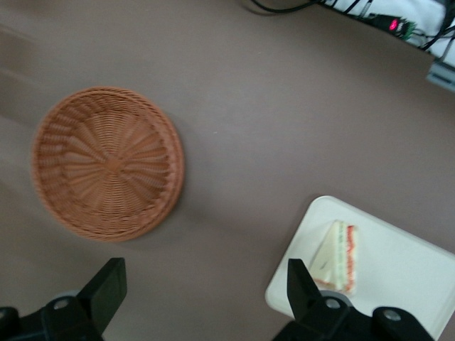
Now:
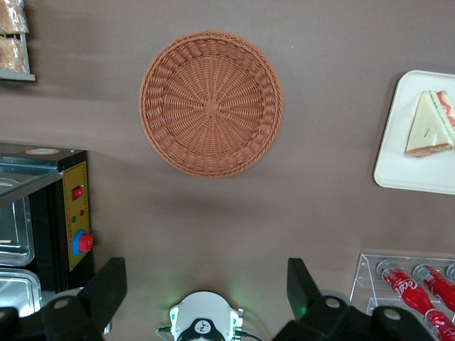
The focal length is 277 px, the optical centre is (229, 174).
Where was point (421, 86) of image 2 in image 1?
[334, 214]
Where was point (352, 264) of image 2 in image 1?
out of view
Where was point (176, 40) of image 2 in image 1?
[93, 88]
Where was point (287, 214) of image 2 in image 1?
[163, 304]
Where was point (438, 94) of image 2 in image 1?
[349, 227]
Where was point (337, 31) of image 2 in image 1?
[262, 133]
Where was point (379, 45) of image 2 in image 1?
[301, 160]
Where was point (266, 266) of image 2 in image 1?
out of view
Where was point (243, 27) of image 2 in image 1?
[172, 99]
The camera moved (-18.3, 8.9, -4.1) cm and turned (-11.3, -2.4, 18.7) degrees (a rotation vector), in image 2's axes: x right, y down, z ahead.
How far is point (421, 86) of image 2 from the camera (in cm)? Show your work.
In image 1: (334, 214)
Lens distortion: small
With the camera's turn undone = (334, 214) rotated by (11.3, 2.4, -18.7) degrees = (346, 122)
Disparity in x = 346 - 421 = -75 px
Pixels from centre = 346 - 229 = 117 px
Depth = (focal length * move right - pixels from centre * move ahead) / disparity = (277 * (-18.3) - 117 * (-4.1)) / (-75) = (-5069.1 - (-479.7)) / (-75) = -4589.4 / (-75) = 61.2 cm
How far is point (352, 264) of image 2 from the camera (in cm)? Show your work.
In image 1: out of view, so can't triangulate
Estimated depth: about 72.3 cm
